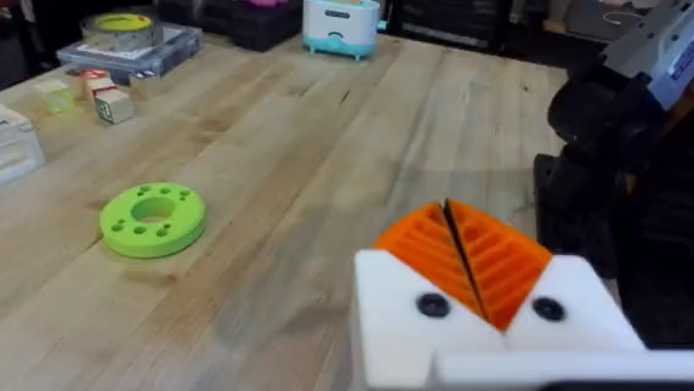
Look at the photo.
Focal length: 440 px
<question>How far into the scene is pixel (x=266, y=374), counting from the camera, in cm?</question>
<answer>approximately 30.2 cm</answer>
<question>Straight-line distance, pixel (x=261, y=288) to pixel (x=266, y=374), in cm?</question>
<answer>approximately 7.7 cm</answer>
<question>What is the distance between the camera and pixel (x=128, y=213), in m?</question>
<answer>approximately 0.388 m</answer>
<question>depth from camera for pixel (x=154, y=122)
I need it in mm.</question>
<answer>approximately 559 mm</answer>
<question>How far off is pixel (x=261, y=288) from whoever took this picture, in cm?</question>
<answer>approximately 36.1 cm</answer>
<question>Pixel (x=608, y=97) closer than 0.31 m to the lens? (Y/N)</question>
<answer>N</answer>
